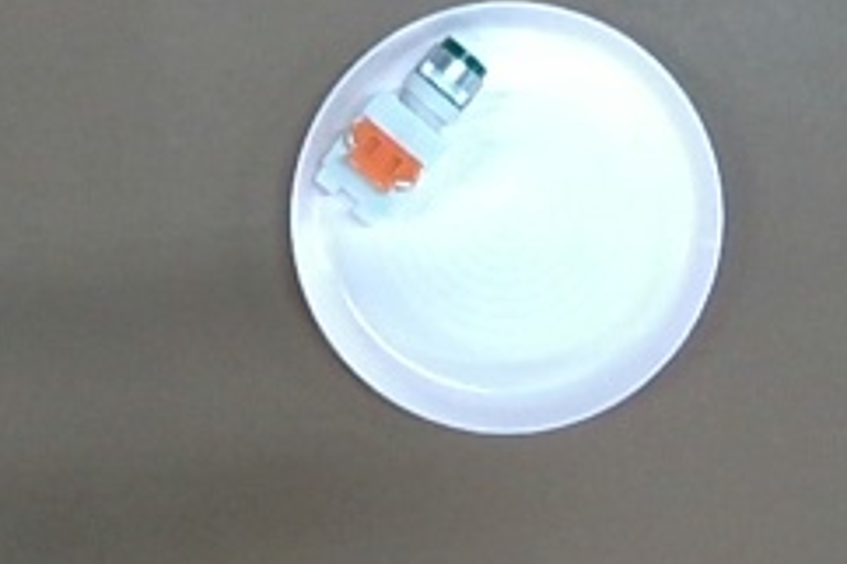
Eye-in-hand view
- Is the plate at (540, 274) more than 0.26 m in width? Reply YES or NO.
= NO
